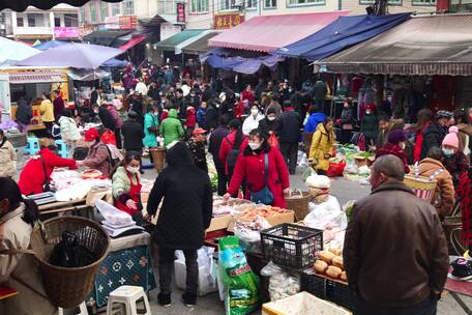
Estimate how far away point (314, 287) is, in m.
5.945
